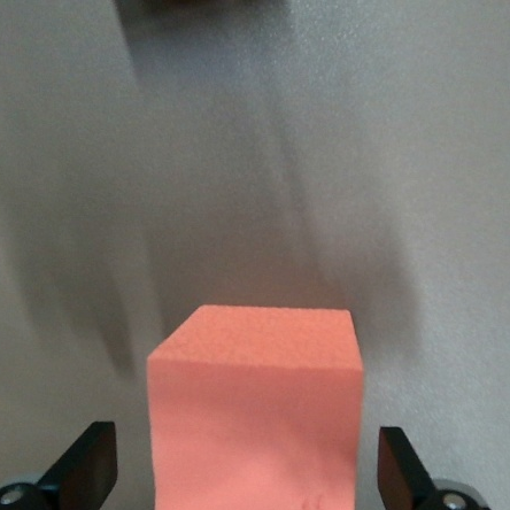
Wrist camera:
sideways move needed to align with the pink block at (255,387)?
Right 0.5 cm
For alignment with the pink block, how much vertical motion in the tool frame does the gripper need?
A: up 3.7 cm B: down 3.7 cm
A
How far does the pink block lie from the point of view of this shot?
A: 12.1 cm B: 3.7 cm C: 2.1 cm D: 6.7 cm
A
